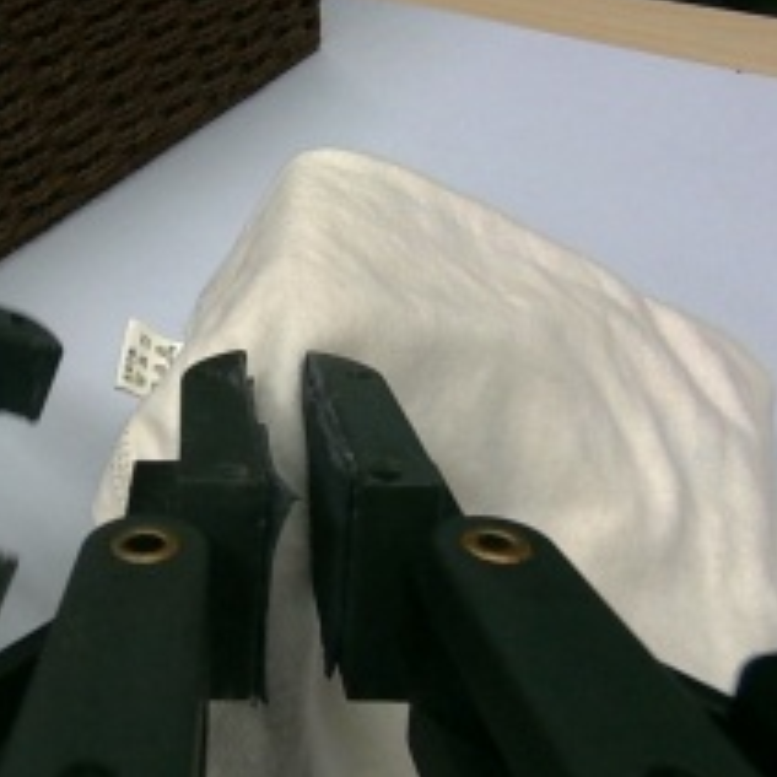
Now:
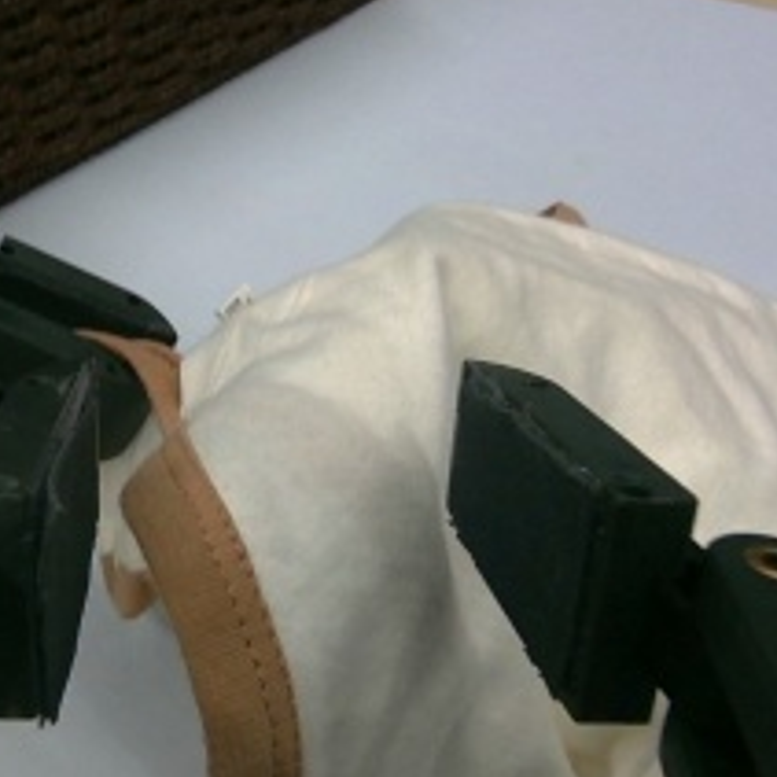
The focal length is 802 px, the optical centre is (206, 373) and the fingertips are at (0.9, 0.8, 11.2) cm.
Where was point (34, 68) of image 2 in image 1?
out of view
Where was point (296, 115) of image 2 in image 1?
[225, 189]
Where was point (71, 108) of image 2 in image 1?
out of view
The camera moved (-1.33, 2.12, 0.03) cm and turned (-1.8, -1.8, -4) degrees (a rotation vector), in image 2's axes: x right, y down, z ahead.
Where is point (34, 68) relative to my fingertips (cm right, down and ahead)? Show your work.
In image 1: out of view, so can't triangulate
Depth ≈ 30.2 cm
Right of the camera = (x − centre x) × depth ÷ focal length = (34 − 206) × 30.2 ÷ 802 = -6.5 cm
Down from the camera = (y − centre y) × depth ÷ focal length = (68 − 373) × 30.2 ÷ 802 = -11.5 cm
From the fingertips = (right, down, depth) − fingertips = (-6.5, -11.5, 30.2) − (0.9, 0.8, 11.2) = (-7.4, -12.3, 19.0) cm
Is that point where the fingertips would close? no
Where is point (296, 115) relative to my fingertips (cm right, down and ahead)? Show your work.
In image 1: (225, 189)
Lens distortion: small
Without the rotation = (225, 189) rotated by (1.8, 1.8, 4) degrees = (264, 165)
Parallax in y = 165 − 115 = 50 px
Pixels from centre = 165 − 373 = -208 px
Depth = (focal length × move down − pixels from centre × move ahead) ÷ parallax = (802 × 2.12 − (-208) × 0.03) ÷ 50 = (1700.24 − (-6.24)) ÷ 50 = 1706.48 ÷ 50 = 34.1 cm
Right of the camera = (x − centre x) × depth ÷ focal length = (296 − 206) × 34.1 ÷ 802 = 3.8 cm
Down from the camera = (y − centre y) × depth ÷ focal length = (115 − 373) × 34.1 ÷ 802 = -11.0 cm
From the fingertips = (right, down, depth) − fingertips = (3.8, -11.0, 34.1) − (0.9, 0.8, 11.2) = (2.9, -11.8, 22.9) cm
Is that point where the fingertips would close? no
